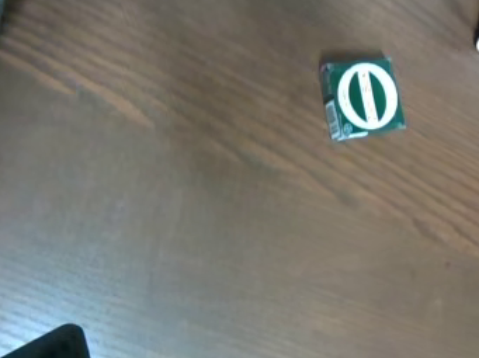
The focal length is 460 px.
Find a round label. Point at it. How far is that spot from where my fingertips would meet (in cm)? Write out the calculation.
Where the fingertips would meet: at (299, 352), depth ≈ 9.5 cm
Round label: at (379, 105), depth ≈ 39.6 cm
Ahead = object depth − fingertip depth = 39.6 − 9.5 = 30.1 cm
Right of the fingertips ≈ 6.7 cm
Down from the fingertips ≈ -10.7 cm
Distance = √(ahead² + right² + down²) = √(30.1² + 6.7² + (-10.7)²) = 32.6 cm
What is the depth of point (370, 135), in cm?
41.9
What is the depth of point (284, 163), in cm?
39.0
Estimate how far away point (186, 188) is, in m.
0.361
